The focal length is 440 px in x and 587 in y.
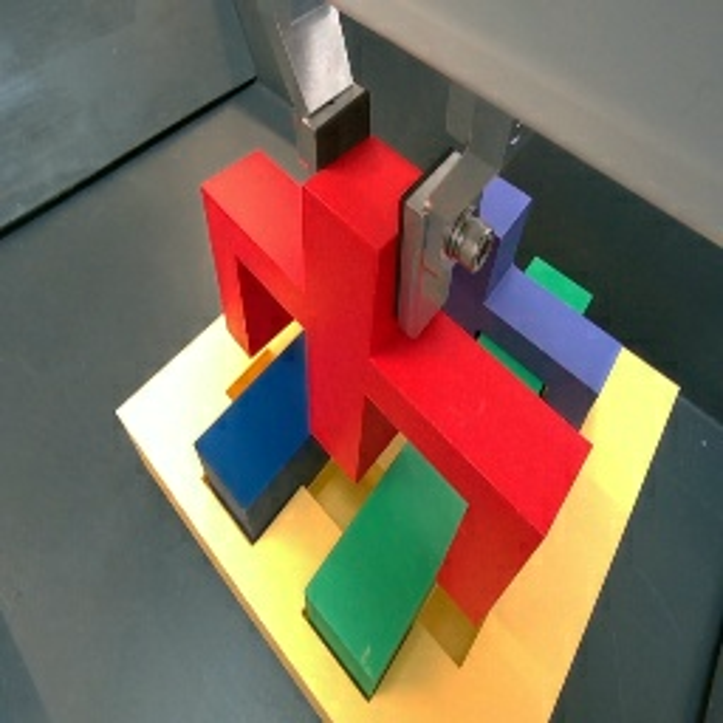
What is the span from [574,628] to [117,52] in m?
0.507

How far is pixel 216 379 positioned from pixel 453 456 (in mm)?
165

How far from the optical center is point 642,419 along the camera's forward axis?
24.8 cm

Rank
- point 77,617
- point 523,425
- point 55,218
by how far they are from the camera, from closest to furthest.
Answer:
1. point 523,425
2. point 77,617
3. point 55,218

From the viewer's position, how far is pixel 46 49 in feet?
1.284

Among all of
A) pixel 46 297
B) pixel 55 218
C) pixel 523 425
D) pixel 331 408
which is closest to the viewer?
pixel 523 425

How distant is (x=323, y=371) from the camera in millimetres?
162

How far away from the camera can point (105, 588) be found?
24.8 cm

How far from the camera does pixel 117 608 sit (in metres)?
0.244

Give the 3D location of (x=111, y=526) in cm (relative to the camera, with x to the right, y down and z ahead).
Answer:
(-14.6, 7.5, 26.5)

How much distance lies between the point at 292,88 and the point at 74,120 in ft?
1.259

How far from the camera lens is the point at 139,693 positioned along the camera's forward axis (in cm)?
22.6

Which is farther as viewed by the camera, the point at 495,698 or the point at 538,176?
the point at 538,176

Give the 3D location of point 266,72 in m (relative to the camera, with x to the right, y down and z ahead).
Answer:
(-0.096, -0.240, 0.485)

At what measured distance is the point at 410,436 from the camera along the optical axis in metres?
0.139

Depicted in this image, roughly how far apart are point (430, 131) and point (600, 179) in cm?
14.5

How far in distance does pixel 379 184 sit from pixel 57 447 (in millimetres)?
270

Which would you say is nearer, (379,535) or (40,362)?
(379,535)

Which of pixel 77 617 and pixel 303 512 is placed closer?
pixel 303 512

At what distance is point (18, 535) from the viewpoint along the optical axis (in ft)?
0.854

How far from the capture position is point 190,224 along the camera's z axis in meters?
0.390

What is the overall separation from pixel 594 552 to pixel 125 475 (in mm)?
272

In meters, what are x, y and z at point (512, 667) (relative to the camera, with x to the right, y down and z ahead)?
(0.068, 0.099, 0.188)
